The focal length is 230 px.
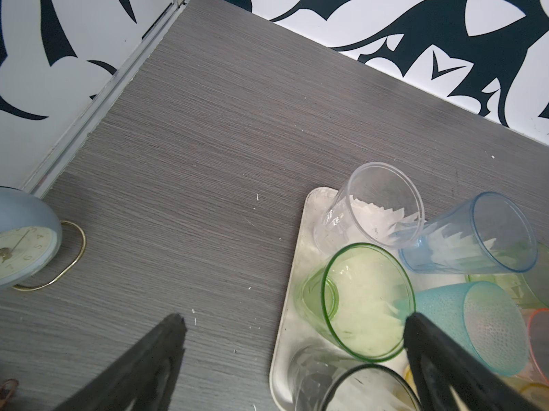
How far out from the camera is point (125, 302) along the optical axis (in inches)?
10.74

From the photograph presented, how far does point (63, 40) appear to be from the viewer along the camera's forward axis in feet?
1.034

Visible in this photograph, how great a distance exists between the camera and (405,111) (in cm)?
46.4

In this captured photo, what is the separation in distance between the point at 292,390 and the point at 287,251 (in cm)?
14.3

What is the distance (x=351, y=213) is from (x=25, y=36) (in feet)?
1.346

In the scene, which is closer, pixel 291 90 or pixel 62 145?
pixel 62 145

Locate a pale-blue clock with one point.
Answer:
(1, 242)

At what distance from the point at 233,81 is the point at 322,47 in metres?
0.225

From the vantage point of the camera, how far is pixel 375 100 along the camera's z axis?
1.497ft

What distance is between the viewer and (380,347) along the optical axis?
178mm

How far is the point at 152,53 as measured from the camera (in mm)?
391

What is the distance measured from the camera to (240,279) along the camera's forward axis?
29.9 cm

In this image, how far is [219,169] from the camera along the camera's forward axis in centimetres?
34.3

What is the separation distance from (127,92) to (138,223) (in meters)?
0.198

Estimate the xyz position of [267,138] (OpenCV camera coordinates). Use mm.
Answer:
(-9, -103, 376)

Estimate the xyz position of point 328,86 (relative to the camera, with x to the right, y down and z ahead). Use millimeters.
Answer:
(109, -224, 445)

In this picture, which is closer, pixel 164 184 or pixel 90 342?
pixel 90 342

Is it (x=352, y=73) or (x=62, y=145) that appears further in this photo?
(x=352, y=73)
